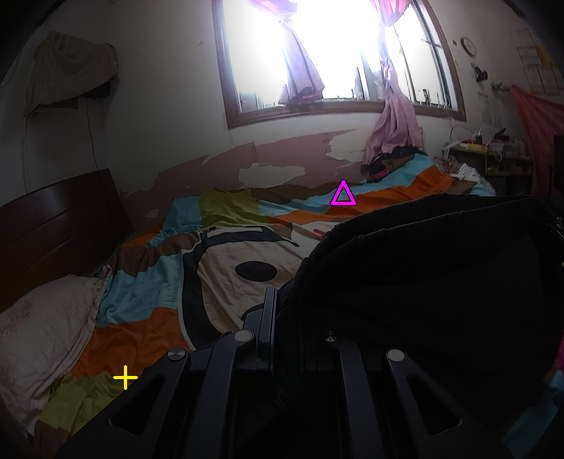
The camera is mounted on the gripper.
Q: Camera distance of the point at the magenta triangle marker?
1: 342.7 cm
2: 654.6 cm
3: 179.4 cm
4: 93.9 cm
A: 4
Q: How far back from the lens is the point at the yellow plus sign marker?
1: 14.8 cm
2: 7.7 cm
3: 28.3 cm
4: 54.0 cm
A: 3
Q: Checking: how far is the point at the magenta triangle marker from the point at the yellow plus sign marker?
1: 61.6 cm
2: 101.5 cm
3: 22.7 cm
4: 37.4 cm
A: 2
